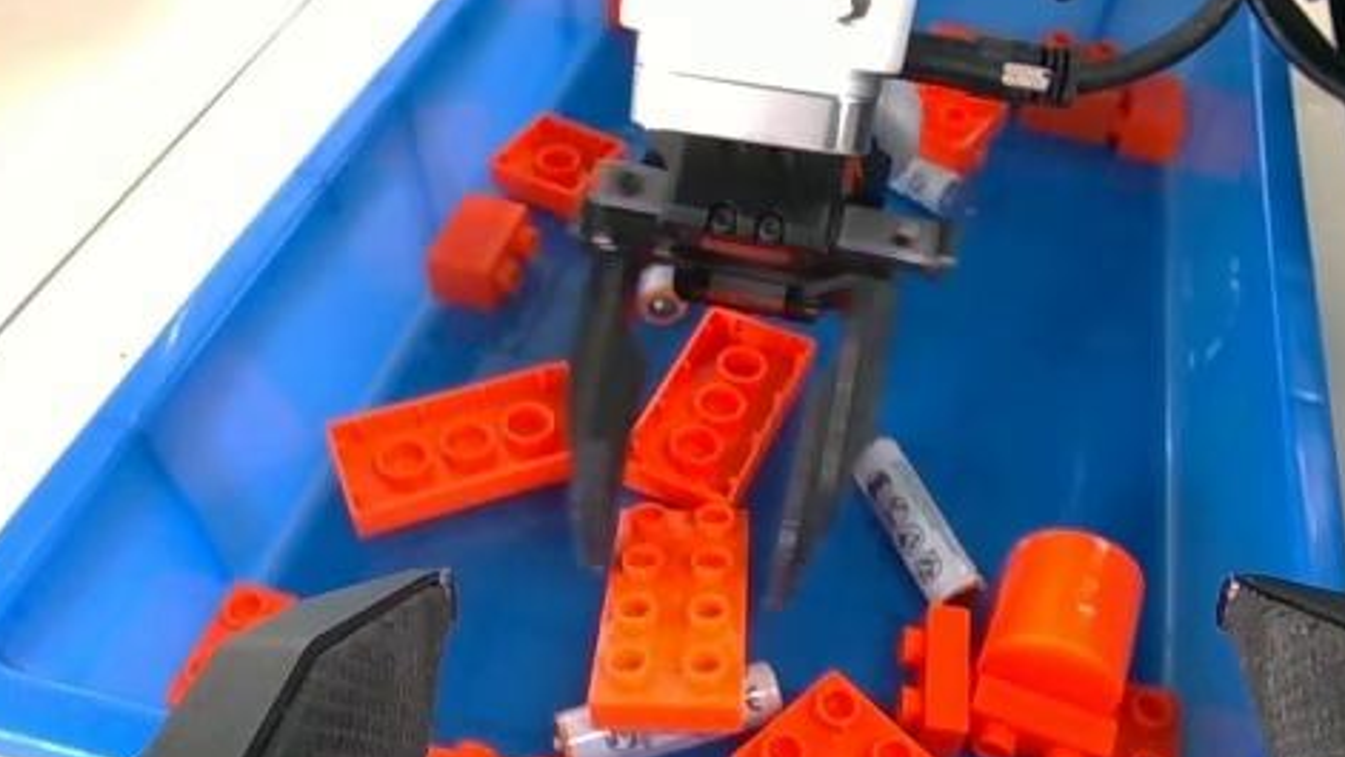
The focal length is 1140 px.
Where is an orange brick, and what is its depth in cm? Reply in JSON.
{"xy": [675, 615], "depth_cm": 22.9}
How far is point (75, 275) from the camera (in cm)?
30.6
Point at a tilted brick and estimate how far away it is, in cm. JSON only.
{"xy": [723, 401], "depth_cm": 27.6}
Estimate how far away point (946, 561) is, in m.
0.250
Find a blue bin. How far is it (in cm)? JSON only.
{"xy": [1195, 552], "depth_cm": 25.2}
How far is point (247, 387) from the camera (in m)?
0.231
